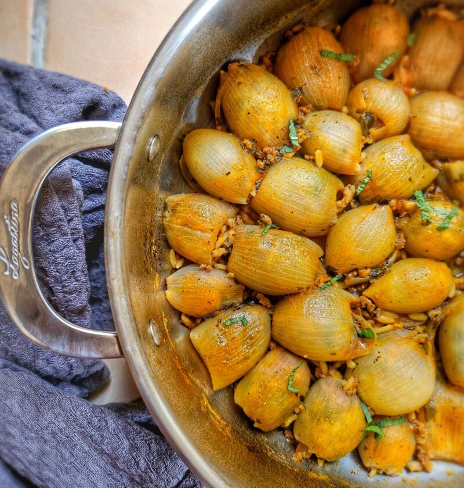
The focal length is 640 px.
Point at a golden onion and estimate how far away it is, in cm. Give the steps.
Pixel: (317, 326)
Edges: (274, 311), (368, 348)
Span in pixels = √((368 - 274)² + (348 - 311)²) = 101 px
True span ≈ 4.3 cm
Distance = focal length × true span / span in pixels = 640 × 4.3 / 101 = 27.2 cm
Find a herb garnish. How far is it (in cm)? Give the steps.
Pixel: (337, 55)
Edges: (320, 51), (352, 58)
Span in pixels = √((352 - 320)² + (58 - 51)²) = 33 px
True span ≈ 1.4 cm
Distance = focal length × true span / span in pixels = 640 × 1.4 / 33 = 27.2 cm
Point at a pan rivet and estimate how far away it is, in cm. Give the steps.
Pixel: (155, 332)
Edges: (150, 318), (159, 346)
Span in pixels = √((159 - 150)² + (346 - 318)²) = 29 px
True span ≈ 1.2 cm
Distance = focal length × true span / span in pixels = 640 × 1.2 / 29 = 26.5 cm
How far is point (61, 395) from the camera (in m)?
0.301
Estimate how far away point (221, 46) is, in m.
0.263
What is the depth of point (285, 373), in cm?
27.5
